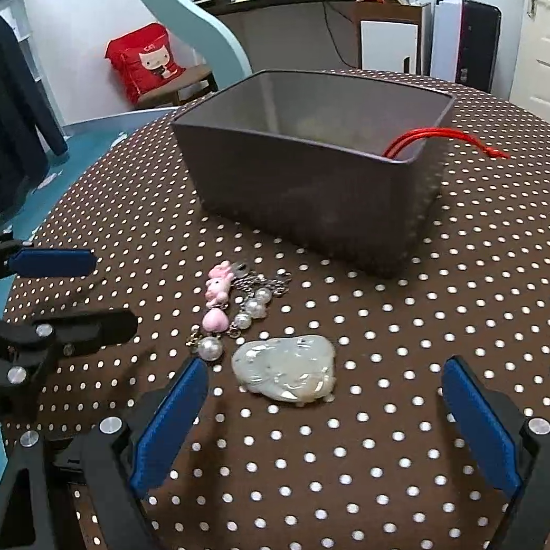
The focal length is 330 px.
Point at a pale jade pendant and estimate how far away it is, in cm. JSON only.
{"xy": [285, 369], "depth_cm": 12.9}
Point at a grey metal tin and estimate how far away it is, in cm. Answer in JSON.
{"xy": [303, 192], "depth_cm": 15.0}
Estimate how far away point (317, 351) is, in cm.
13.4
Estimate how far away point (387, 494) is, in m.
0.102
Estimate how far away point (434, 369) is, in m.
0.134
